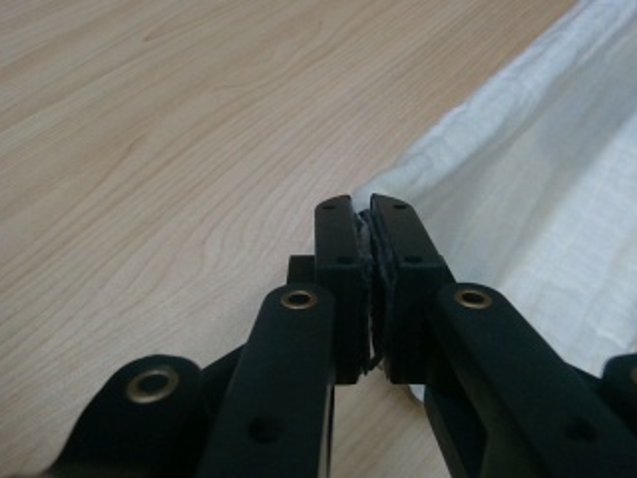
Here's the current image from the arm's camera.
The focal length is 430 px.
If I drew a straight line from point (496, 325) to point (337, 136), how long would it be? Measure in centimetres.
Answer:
15.4cm
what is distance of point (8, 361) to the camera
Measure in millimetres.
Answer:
165mm
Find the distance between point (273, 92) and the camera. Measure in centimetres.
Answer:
22.4cm
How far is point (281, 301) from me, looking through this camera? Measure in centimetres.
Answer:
7.7cm
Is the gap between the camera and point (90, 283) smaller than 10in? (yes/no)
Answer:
Yes
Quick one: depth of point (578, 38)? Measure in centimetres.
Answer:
21.0cm
